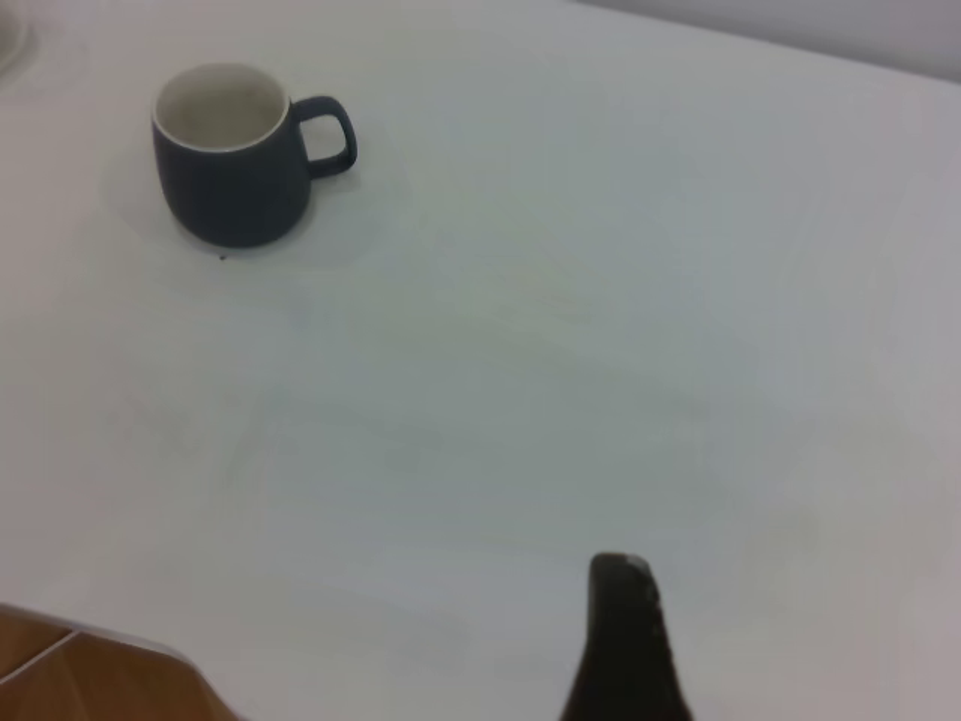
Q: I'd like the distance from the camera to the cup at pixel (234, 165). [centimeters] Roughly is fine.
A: I'd say 54 centimeters.
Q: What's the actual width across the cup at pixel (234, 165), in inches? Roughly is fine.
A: Just about 4 inches.
